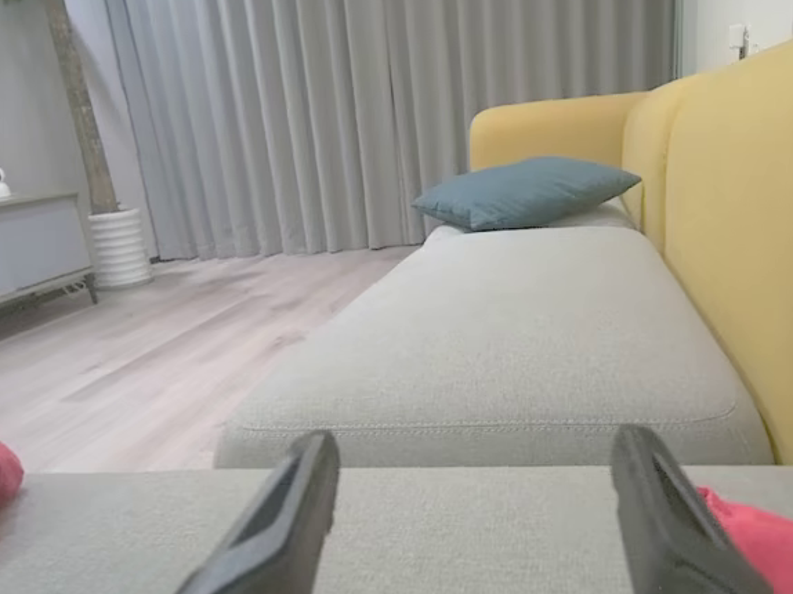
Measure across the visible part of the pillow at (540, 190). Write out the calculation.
Physical size ≈ 53.4 cm
Endpoints: (428, 215), (626, 172)
Apparent size = √((626 − 428)² + (215 − 172)²) = 203 px
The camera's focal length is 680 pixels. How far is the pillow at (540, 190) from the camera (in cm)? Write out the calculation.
Depth = focal length × physical size ÷ apparent size = 680 × 53.4 ÷ 203 = 178.9 cm
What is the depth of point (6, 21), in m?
2.97
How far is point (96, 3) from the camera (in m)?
3.52
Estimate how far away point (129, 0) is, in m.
3.58
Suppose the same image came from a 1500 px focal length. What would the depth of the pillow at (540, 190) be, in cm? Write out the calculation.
Depth = focal length × physical size ÷ apparent size = 1500 × 53.4 ÷ 203 = 394.6 cm
